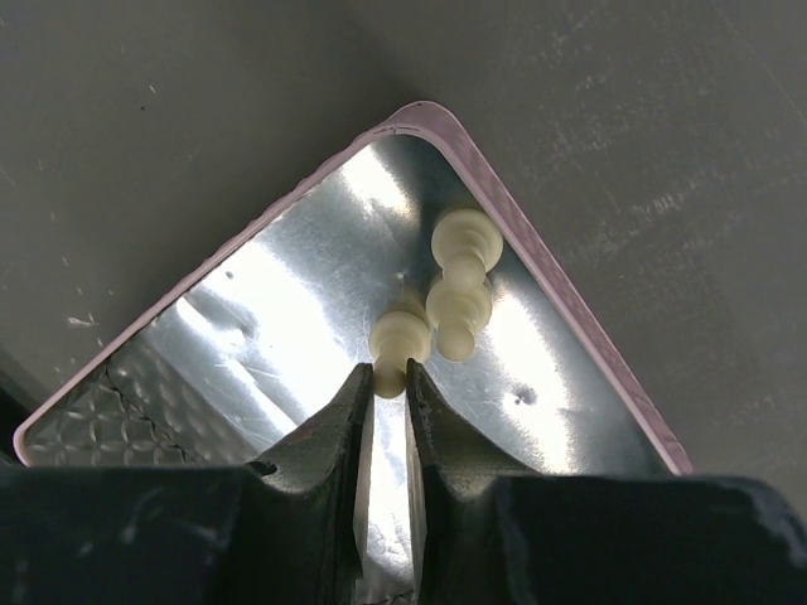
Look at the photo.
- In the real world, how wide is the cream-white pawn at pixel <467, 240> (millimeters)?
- About 20 mm.
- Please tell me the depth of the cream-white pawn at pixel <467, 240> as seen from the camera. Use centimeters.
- About 14 cm.
